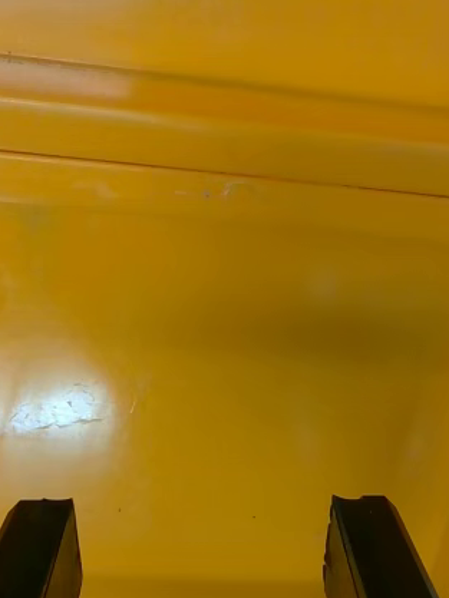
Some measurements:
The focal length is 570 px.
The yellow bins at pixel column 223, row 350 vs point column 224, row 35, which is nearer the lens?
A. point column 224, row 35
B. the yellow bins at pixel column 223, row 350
A.
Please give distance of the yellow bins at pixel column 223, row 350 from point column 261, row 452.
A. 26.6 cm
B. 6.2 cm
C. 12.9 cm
B.
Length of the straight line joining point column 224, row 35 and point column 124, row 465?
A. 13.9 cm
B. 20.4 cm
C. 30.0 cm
B.
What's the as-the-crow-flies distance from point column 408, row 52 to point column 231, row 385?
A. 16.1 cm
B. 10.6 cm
A.
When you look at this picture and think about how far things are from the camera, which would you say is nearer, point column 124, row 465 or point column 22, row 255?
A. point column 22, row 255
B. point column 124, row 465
A.
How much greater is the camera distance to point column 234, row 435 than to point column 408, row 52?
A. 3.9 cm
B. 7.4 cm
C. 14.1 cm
B.
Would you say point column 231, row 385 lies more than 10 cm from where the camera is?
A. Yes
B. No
A.
